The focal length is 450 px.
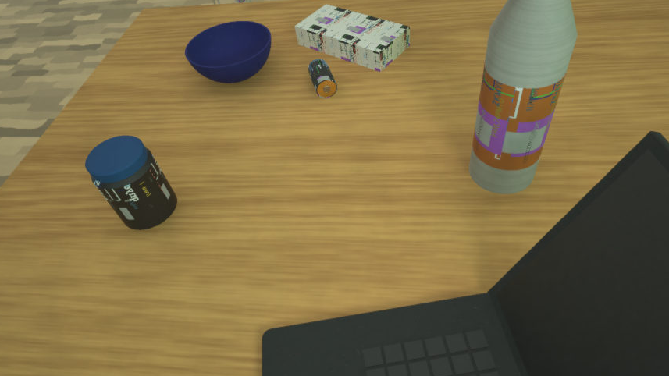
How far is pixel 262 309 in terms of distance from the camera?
0.46m

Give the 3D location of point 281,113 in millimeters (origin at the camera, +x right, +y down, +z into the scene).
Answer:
(-80, -113, 678)

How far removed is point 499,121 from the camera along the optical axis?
17.95 inches

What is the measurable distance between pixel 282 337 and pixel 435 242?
191 mm

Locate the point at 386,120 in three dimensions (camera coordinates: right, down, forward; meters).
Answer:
(0.075, -0.096, 0.639)

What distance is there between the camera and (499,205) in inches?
20.31

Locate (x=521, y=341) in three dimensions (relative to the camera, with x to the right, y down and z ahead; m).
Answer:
(0.160, 0.131, 0.382)

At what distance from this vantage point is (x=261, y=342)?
1.406 ft

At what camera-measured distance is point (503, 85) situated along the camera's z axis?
1.395 ft

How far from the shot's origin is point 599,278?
31.8 centimetres

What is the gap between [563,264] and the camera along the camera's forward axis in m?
0.35

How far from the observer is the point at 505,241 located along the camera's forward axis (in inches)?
19.01

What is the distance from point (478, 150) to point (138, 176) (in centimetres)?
38.1

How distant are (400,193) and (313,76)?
0.25 m

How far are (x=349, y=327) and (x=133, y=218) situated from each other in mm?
288

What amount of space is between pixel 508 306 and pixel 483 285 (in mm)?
49

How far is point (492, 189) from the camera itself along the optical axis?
52.6cm
